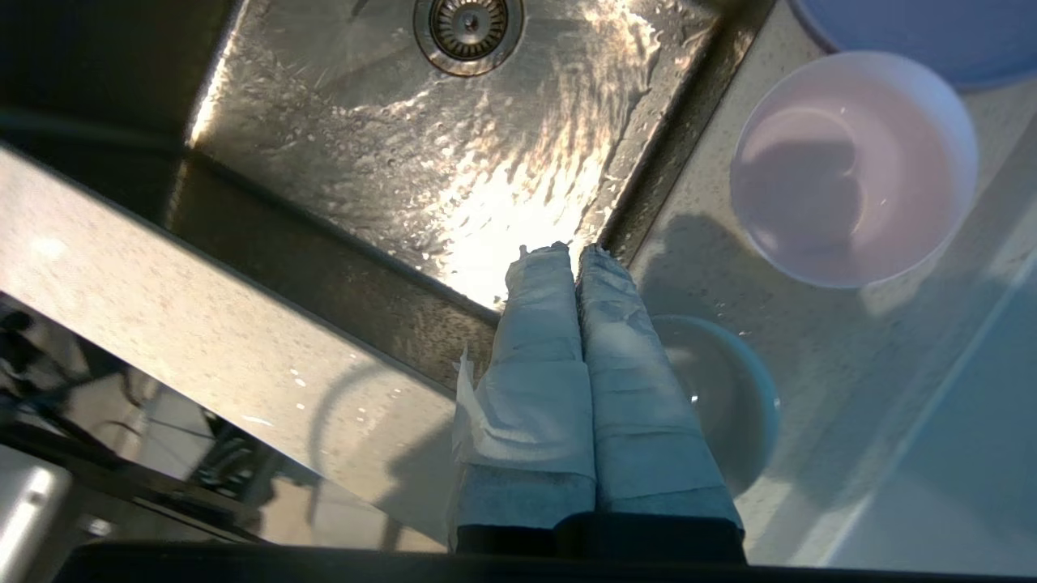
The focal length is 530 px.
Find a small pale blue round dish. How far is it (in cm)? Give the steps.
Position in the image: (728, 405)
Endpoints: (696, 317), (766, 466)
Apparent size = √((766 − 696)² + (466 − 317)²) = 165 px
Actual size ≈ 9.3 cm
Distance from the camera = focal length × actual size ÷ apparent size = 530 × 9.3 ÷ 165 = 29.9 cm
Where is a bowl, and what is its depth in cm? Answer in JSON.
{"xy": [851, 165], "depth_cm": 30.3}
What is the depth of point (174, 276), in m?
0.38
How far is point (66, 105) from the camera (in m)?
0.47
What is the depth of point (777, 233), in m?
0.29
